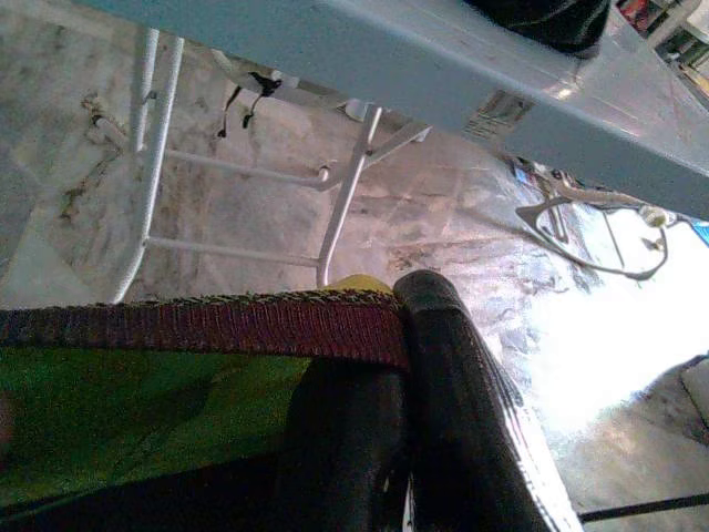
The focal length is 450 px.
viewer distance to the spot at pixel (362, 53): 8.5 inches
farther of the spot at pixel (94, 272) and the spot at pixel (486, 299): The spot at pixel (486, 299)
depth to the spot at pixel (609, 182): 13.0 inches
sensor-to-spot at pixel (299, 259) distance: 34.8 inches
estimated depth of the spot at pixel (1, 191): 32.1 inches
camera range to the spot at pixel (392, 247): 47.3 inches
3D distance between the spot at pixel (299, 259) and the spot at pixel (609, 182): 24.9 inches
